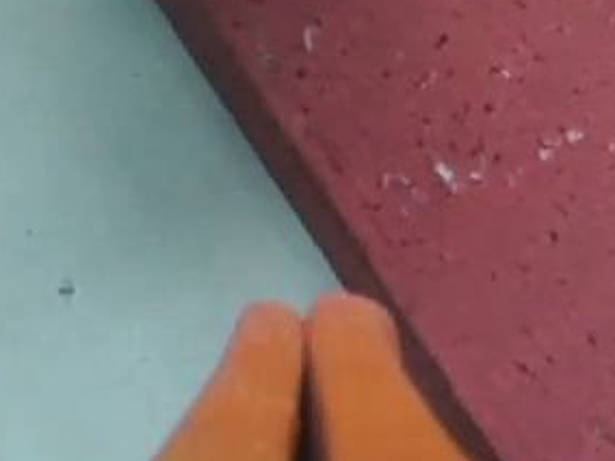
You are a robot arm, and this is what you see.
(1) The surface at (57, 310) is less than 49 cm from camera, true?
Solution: yep
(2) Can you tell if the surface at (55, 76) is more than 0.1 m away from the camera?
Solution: yep
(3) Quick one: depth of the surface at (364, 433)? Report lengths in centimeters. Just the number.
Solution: 9.0
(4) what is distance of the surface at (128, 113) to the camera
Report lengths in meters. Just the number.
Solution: 0.229
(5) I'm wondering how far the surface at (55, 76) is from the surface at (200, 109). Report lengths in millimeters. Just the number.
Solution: 31
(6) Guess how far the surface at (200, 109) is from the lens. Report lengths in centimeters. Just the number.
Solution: 23.1
